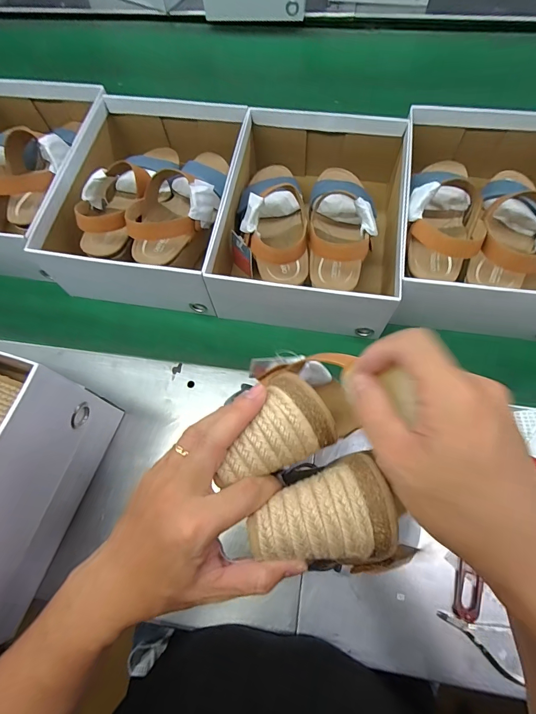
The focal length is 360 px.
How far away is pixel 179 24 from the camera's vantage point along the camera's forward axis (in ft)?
2.741

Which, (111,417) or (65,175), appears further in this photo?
(65,175)

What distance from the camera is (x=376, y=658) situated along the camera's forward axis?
367mm

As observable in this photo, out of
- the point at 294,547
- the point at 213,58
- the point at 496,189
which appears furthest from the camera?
the point at 213,58

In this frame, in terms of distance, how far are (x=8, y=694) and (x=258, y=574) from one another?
168mm

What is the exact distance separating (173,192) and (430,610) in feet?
2.084

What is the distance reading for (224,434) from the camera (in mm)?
219

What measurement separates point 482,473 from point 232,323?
0.400 meters

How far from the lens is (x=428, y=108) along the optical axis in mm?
521

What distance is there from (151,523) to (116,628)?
0.066 m

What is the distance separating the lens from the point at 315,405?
223 mm

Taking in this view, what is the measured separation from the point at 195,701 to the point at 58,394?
0.848ft

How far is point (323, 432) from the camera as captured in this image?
0.225 m

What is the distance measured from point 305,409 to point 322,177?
1.496 ft

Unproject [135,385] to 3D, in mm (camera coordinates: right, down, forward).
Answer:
(-177, 38, 481)

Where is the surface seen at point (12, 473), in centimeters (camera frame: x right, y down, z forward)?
(-19.7, 9.0, 27.9)

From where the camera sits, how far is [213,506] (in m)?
0.209

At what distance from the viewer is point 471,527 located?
16.3 cm

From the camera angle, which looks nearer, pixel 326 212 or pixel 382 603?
pixel 382 603

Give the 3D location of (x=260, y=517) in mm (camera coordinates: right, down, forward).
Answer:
(-5, 96, 216)

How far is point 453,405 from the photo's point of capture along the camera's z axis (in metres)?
0.166

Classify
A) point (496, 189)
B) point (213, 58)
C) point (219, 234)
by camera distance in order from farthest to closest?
point (213, 58) → point (496, 189) → point (219, 234)
